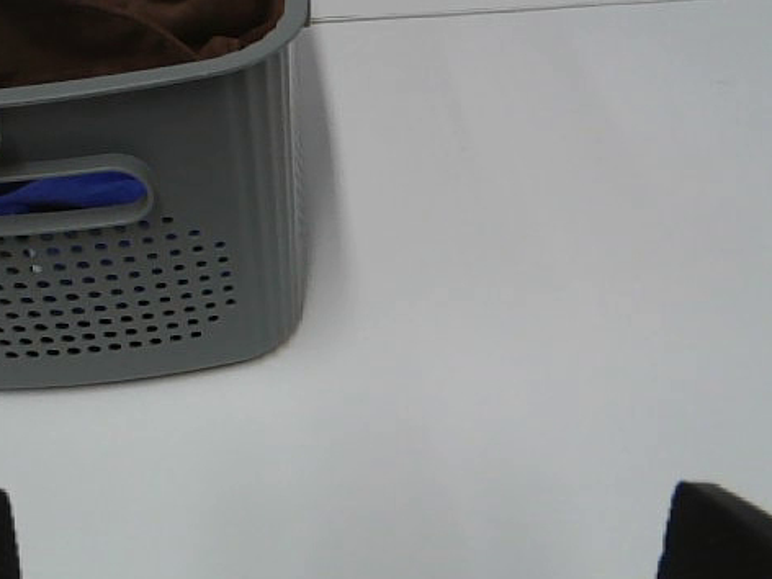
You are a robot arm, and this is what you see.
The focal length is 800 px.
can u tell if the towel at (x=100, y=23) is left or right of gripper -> left
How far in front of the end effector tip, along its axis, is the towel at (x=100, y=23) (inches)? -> approx. 15.8 inches
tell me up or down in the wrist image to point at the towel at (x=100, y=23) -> up
